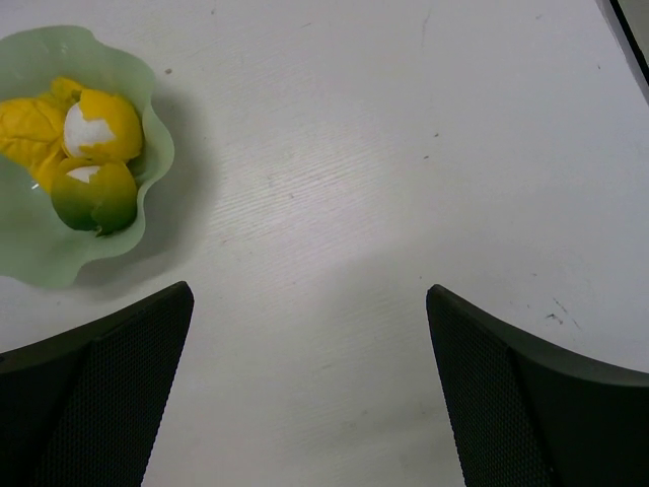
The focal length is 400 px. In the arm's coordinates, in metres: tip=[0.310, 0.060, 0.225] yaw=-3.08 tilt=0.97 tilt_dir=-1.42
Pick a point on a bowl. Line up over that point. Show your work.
Bowl: pixel (30, 249)
Spot straight below the gripper: (348, 287)
Offset right in the picture: about -0.285 m
Offset up in the picture: about 0.033 m
Picture right, in the arm's axes = (cos(yaw), sin(yaw)) = (cos(-3.08), sin(-3.08)) = (-0.998, -0.062)
Picture up, in the arm's axes = (-sin(yaw), cos(yaw)) = (0.062, -0.998)
Move = offset right * picture right + offset up * picture up = -0.285 * (-0.998, -0.062) + 0.033 * (0.062, -0.998) = (0.286, -0.015) m
Goal = tip + move = (0.310, 0.060) + (0.286, -0.015) = (0.596, 0.045) m
Length of the move = sqrt(0.286^2 + (-0.015)^2) = 0.286 m
Already lined up (within 0.02 m)? 0.286 >= 0.02, so no
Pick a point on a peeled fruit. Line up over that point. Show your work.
Peeled fruit: pixel (102, 126)
Spot straight below the gripper: (348, 287)
Offset right in the picture: about -0.207 m
Offset up in the picture: about 0.136 m
Picture right, in the arm's axes = (cos(yaw), sin(yaw)) = (cos(-3.08), sin(-3.08)) = (-0.998, -0.062)
Picture up, in the arm's axes = (-sin(yaw), cos(yaw)) = (0.062, -0.998)
Move = offset right * picture right + offset up * picture up = -0.207 * (-0.998, -0.062) + 0.136 * (0.062, -0.998) = (0.215, -0.123) m
Goal = tip + move = (0.310, 0.060) + (0.215, -0.123) = (0.525, -0.063) m
Length of the move = sqrt(0.215^2 + (-0.123)^2) = 0.248 m
Already lined up (within 0.02 m)? 0.248 >= 0.02, so no
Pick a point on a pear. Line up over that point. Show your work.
Pear: pixel (30, 126)
Spot straight below the gripper: (348, 287)
Offset right in the picture: about -0.273 m
Offset up in the picture: about 0.138 m
Picture right, in the arm's axes = (cos(yaw), sin(yaw)) = (cos(-3.08), sin(-3.08)) = (-0.998, -0.062)
Picture up, in the arm's axes = (-sin(yaw), cos(yaw)) = (0.062, -0.998)
Move = offset right * picture right + offset up * picture up = -0.273 * (-0.998, -0.062) + 0.138 * (0.062, -0.998) = (0.281, -0.121) m
Goal = tip + move = (0.310, 0.060) + (0.281, -0.121) = (0.591, -0.061) m
Length of the move = sqrt(0.281^2 + (-0.121)^2) = 0.306 m
Already lined up (within 0.02 m)? 0.306 >= 0.02, so no
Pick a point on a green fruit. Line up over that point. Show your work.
Green fruit: pixel (94, 196)
Spot straight below the gripper: (348, 287)
Offset right in the picture: about -0.206 m
Offset up in the picture: about 0.074 m
Picture right, in the arm's axes = (cos(yaw), sin(yaw)) = (cos(-3.08), sin(-3.08)) = (-0.998, -0.062)
Picture up, in the arm's axes = (-sin(yaw), cos(yaw)) = (0.062, -0.998)
Move = offset right * picture right + offset up * picture up = -0.206 * (-0.998, -0.062) + 0.074 * (0.062, -0.998) = (0.210, -0.061) m
Goal = tip + move = (0.310, 0.060) + (0.210, -0.061) = (0.520, -0.001) m
Length of the move = sqrt(0.210^2 + (-0.061)^2) = 0.219 m
Already lined up (within 0.02 m)? 0.219 >= 0.02, so no
